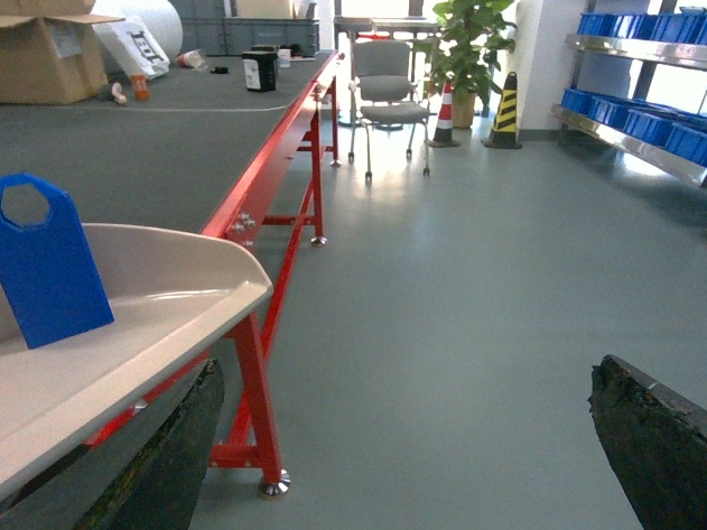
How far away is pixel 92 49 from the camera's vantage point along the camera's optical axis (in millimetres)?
1637

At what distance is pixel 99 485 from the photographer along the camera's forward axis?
65 millimetres

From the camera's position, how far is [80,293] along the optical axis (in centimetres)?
27.4

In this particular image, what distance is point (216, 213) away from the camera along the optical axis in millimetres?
765

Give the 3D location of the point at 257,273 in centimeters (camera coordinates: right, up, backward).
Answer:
(-6.5, -0.6, -30.4)

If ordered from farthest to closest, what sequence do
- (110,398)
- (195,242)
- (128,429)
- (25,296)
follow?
(195,242), (25,296), (110,398), (128,429)

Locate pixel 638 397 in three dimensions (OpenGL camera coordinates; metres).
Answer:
(0.054, -0.025, -0.082)

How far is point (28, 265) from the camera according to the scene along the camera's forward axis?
0.849 ft

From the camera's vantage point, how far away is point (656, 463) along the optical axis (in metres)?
0.076

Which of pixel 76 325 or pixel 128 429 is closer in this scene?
pixel 128 429

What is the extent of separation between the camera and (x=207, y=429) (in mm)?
91

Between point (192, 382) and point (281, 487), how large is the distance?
4.139 ft

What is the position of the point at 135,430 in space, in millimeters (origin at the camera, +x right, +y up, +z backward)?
(-38, -29, -77)

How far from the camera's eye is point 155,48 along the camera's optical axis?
210.6cm

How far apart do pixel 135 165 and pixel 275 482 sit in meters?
0.863

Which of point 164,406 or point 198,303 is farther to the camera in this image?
point 198,303

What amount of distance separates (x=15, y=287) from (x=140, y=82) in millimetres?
1593

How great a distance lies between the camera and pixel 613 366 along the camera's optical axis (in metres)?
0.091

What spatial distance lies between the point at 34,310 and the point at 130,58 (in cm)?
198.4

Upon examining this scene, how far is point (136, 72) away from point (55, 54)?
483 mm

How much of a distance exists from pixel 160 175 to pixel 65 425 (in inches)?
31.87

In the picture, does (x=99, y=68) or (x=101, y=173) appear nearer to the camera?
(x=101, y=173)

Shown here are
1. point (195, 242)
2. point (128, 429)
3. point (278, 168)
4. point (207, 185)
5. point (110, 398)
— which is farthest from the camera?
point (278, 168)
